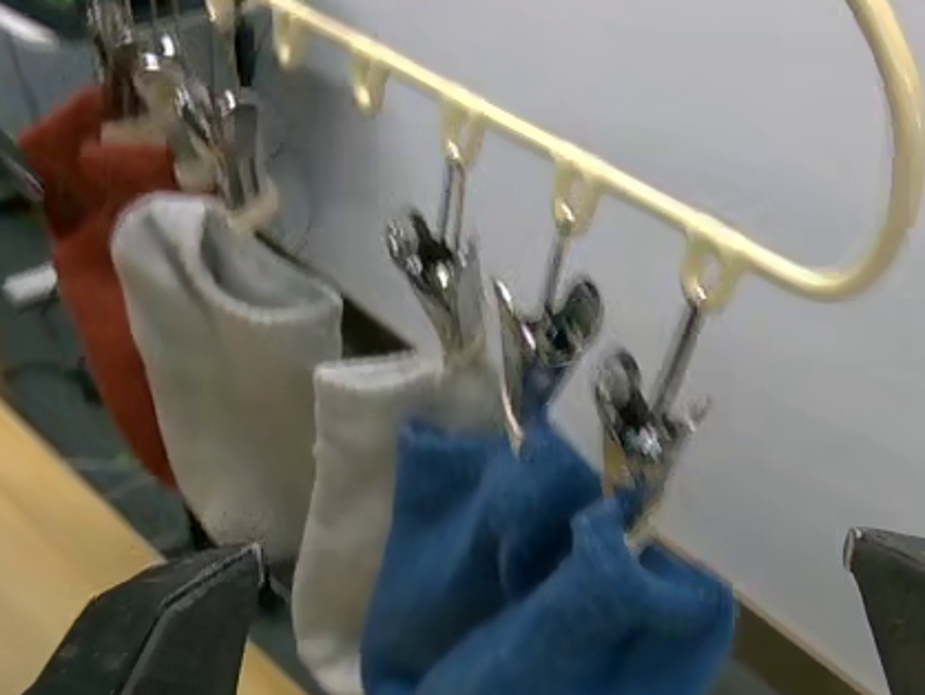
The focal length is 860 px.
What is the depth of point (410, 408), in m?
0.272
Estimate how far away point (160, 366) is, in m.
0.323
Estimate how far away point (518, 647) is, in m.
0.217
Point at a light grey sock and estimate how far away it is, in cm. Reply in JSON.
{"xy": [235, 326], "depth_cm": 30.6}
